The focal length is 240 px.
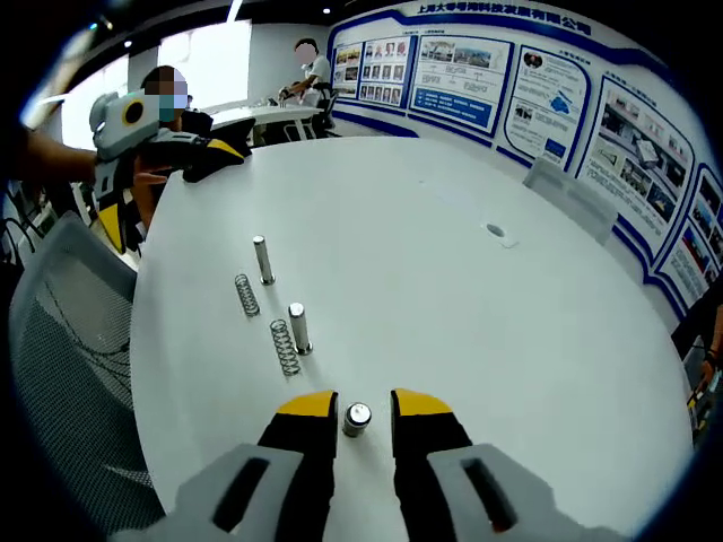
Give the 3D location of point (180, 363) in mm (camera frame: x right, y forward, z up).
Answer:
(-177, 167, -80)

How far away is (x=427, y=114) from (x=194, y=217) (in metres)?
2.722

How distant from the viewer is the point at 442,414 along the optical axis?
7.7 centimetres

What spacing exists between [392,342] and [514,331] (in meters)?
0.155

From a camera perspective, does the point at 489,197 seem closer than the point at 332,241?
No

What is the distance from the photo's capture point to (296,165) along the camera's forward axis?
1.741 feet

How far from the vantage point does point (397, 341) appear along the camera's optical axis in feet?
0.725

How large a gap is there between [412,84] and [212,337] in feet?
10.192

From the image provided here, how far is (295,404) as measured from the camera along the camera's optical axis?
0.289 feet

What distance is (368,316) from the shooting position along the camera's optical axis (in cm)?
23.8

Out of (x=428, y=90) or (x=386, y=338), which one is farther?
(x=428, y=90)

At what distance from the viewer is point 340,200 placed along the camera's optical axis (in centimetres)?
40.8

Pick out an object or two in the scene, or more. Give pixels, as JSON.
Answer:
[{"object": "mesh chair", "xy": [68, 340]}]

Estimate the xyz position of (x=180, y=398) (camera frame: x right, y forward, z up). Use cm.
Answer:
(-16.4, 14.4, -10.5)

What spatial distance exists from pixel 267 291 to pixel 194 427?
0.530 feet

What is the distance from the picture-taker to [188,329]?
194 mm

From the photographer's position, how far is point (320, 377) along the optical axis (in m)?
0.186

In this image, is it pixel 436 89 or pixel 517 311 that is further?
pixel 436 89
